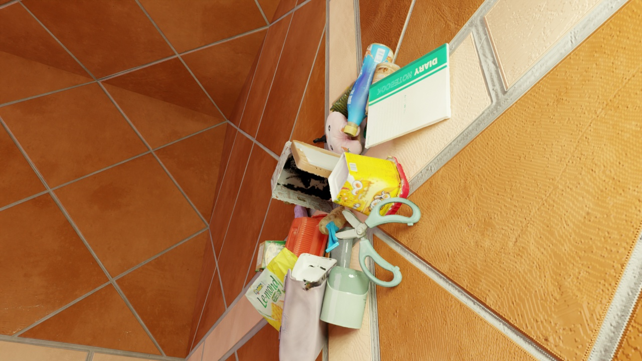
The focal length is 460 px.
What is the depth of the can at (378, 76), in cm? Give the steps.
Opposite edges: (399, 66), (366, 113)
Physical size: about 12.6 cm
Size in pixels = sqrt((399 - 366)^2 + (113 - 66)^2) = 57 px
Depth = focal length * physical size / size in pixels = 460 * 12.6 / 57 = 101.7 cm
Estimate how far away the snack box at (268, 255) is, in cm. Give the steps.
Opposite edges: (284, 240), (256, 271)
Physical size: about 12.0 cm
Size in pixels = sqrt((284 - 256)^2 + (271 - 240)^2) = 42 px
Depth = focal length * physical size / size in pixels = 460 * 12.0 / 42 = 131.4 cm
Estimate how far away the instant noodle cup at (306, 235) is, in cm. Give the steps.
Opposite edges: (319, 214), (319, 256)
Physical size: about 10.8 cm
Size in pixels = 256 - 214 = 42 px
Depth = focal length * physical size / size in pixels = 460 * 10.8 / 42 = 118.3 cm
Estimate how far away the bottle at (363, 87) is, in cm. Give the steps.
Opposite edges: (384, 44), (343, 132)
Physical size: about 22.4 cm
Size in pixels = sqrt((384 - 343)^2 + (132 - 44)^2) = 97 px
Depth = focal length * physical size / size in pixels = 460 * 22.4 / 97 = 106.2 cm
